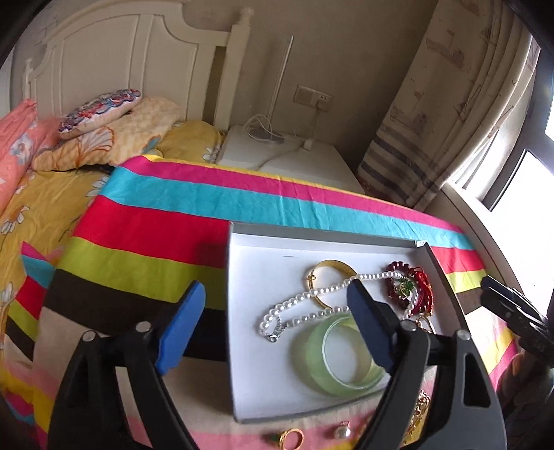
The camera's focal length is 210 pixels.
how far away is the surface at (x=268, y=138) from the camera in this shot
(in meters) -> 0.801
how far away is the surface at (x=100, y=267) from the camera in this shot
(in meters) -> 0.152
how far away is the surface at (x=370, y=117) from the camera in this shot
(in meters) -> 0.885
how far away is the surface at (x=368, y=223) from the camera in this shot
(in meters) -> 0.316
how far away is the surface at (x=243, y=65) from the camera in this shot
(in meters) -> 0.696
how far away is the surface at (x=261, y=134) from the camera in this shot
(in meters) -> 0.822
